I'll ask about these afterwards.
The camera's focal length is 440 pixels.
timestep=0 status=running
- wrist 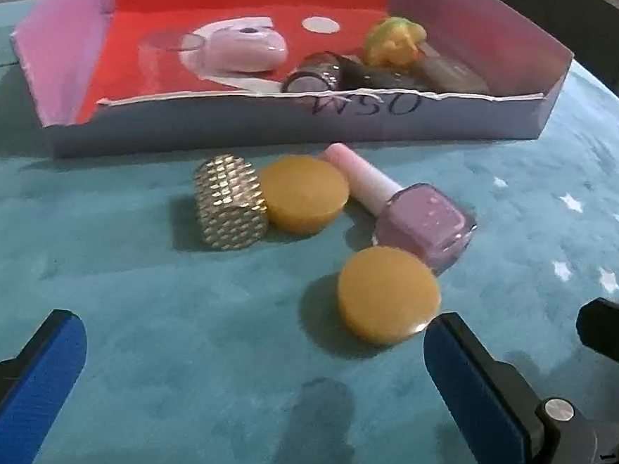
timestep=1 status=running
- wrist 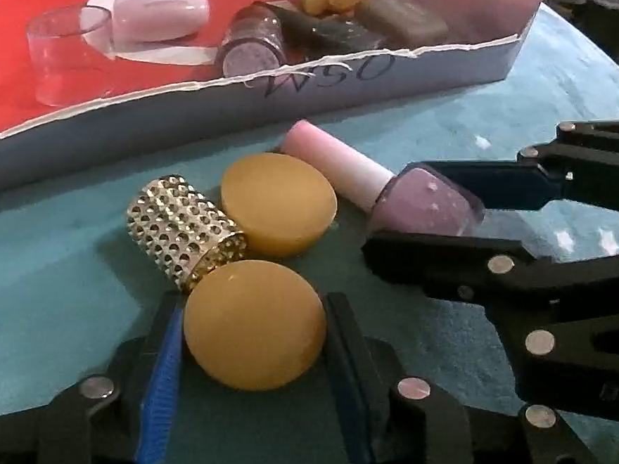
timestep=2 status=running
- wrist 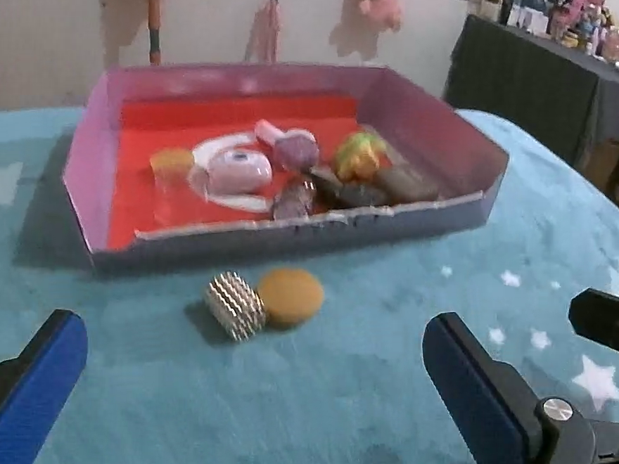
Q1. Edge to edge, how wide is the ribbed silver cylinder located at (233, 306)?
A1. about 2.6 cm

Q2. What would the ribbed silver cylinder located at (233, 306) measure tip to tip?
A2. about 3.8 cm

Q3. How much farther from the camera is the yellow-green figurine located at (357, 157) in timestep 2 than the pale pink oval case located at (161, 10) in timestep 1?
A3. 15.4 cm

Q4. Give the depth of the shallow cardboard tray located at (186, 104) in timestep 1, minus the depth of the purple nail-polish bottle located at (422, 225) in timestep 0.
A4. -2.3 cm

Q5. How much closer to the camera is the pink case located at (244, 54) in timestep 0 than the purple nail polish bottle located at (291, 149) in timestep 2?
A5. 12.1 cm

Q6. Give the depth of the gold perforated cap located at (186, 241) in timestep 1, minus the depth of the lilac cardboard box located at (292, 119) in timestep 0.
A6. -8.2 cm

